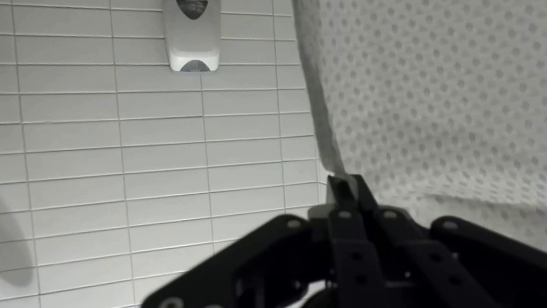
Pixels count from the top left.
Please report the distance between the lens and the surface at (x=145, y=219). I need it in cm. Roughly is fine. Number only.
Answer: 98
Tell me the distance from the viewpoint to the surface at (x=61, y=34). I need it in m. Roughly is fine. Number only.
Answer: 0.93
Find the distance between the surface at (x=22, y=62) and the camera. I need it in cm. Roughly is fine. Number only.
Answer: 91
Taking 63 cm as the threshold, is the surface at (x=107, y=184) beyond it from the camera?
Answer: yes
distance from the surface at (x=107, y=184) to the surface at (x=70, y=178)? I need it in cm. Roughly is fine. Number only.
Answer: 9
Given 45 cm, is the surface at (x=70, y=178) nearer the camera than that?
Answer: no
